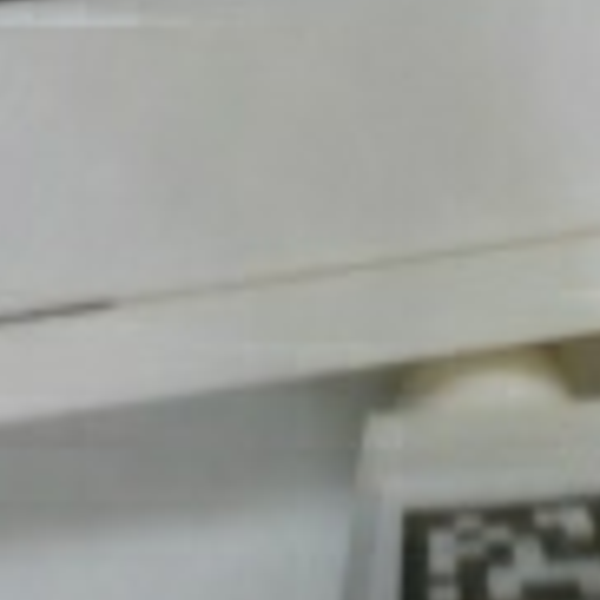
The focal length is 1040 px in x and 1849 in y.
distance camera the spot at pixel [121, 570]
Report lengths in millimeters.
The camera is 158 mm from the spot at pixel [121, 570].
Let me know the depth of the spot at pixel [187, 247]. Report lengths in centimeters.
12.5 cm.
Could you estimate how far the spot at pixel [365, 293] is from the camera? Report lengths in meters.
It's 0.123 m away.
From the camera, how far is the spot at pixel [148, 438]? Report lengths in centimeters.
Roughly 15.6 cm.
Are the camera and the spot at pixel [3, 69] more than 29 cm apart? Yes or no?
no
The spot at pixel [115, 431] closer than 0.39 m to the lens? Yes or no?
yes
